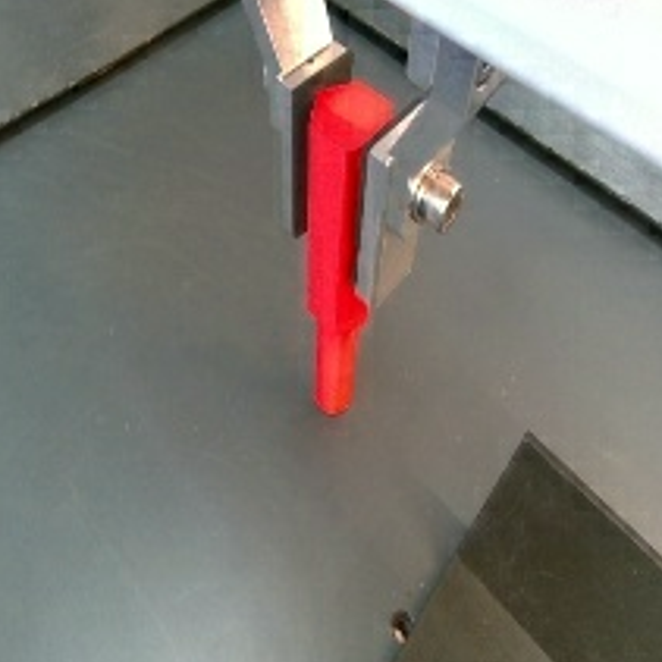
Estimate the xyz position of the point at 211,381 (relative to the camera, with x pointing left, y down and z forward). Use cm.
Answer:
(4.9, 1.6, 20.2)

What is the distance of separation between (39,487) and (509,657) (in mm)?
170

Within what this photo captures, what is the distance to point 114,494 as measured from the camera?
17.7 cm

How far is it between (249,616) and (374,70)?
24.9cm

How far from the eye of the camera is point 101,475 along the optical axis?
0.591 ft

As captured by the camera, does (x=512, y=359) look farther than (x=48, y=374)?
Yes

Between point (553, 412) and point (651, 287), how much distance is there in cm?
8.3

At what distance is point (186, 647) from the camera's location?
15.6cm

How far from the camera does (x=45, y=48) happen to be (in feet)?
0.869

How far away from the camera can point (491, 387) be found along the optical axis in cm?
21.0

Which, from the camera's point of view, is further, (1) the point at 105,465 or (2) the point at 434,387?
(2) the point at 434,387

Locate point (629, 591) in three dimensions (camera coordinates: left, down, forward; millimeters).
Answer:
(-88, 58, 146)

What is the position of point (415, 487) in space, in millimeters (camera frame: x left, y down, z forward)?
(-32, 45, 187)

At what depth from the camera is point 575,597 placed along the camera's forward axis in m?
0.153

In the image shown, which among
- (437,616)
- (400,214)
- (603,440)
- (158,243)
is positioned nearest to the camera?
(400,214)

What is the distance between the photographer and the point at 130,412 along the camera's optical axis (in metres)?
0.193

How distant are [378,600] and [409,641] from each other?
0.016 m

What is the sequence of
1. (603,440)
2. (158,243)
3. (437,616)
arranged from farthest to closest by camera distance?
(158,243), (603,440), (437,616)

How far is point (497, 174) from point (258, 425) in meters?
0.171

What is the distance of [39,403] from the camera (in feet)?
0.628

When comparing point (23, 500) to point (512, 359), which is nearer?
point (23, 500)

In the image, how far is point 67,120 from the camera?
27.0 centimetres

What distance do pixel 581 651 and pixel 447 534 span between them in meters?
0.048
